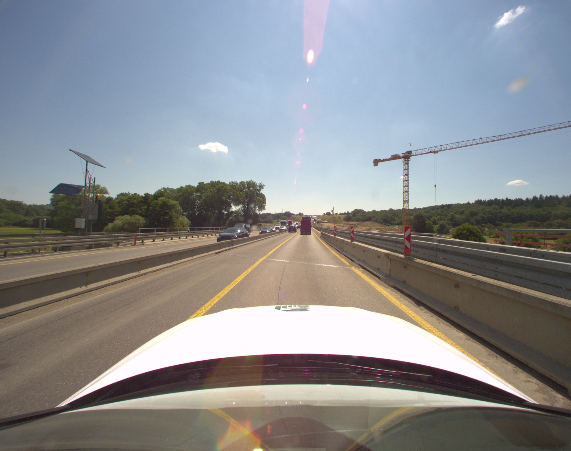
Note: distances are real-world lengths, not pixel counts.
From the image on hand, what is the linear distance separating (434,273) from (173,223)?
86.5m

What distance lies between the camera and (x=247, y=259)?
9.83 metres

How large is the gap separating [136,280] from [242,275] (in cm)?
285

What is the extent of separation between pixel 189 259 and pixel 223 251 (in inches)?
141

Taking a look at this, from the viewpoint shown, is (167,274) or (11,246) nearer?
(167,274)

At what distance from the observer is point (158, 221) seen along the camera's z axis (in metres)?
76.7

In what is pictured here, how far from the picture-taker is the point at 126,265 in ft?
19.4

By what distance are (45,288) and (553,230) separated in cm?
957

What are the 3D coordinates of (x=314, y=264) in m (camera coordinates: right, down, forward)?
(0.99, 1.56, 8.38)

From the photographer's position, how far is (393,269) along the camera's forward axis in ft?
17.5

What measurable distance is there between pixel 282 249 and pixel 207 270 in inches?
280

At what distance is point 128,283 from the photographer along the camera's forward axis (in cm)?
564

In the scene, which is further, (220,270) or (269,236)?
(269,236)

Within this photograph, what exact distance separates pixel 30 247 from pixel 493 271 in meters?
17.5

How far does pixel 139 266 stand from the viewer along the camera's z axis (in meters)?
6.43

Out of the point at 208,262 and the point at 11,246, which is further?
the point at 11,246

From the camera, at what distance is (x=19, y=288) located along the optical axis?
12.3 ft

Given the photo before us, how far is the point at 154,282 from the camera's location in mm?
5733

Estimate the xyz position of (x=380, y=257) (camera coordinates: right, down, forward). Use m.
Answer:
(2.64, 0.96, 6.22)

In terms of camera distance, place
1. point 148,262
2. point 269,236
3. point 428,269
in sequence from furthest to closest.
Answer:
point 269,236 → point 148,262 → point 428,269

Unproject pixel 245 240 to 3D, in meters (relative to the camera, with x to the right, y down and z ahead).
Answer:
(-3.62, 1.30, 17.47)

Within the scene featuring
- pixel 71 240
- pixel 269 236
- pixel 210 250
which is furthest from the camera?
pixel 269 236

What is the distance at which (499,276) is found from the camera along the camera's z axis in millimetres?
3472
